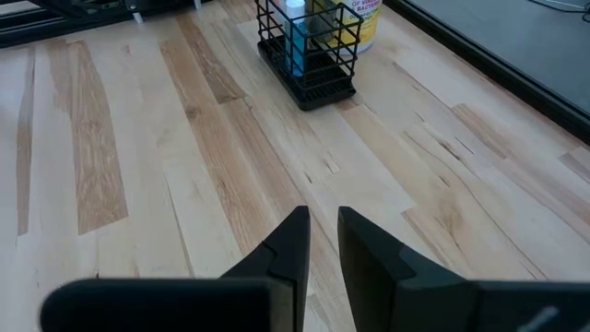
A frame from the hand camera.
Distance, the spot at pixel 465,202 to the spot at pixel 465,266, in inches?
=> 2.7 inches
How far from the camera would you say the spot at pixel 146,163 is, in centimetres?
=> 33.5 centimetres.
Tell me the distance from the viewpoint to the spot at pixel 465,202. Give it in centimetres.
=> 30.0 centimetres from the camera.
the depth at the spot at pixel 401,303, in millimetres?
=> Approximately 56 millimetres.
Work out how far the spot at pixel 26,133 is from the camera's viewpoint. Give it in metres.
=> The spot at pixel 26,133 sits about 0.364 metres away.
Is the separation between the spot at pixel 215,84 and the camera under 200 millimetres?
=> no
